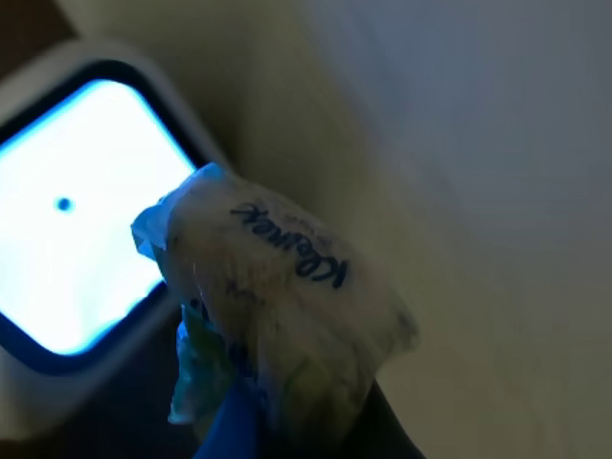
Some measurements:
Please compute the straight-line distance between the small Kleenex tissue pack seen at (281, 287) and the surface at (569, 121).
5 inches.
how far away is the surface at (171, 159) from the camera in this shot
6 inches.
If I'm looking through this camera, how far away is the white scanner seen at (37, 208)?
5 inches.
Please compute the straight-line distance between the white scanner seen at (37, 208) and the surface at (347, 412).
4 inches.
What's the distance to the surface at (546, 264) from the camera position?
8 inches.
The surface at (479, 45) from the surface at (171, 159), distance?
4 inches.
Guess how far the small Kleenex tissue pack seen at (281, 287) is from the lens.
3 inches.
Ranking the surface at (399, 126) and the surface at (347, 412) by distance from the camera, which comes out farther?
The surface at (399, 126).
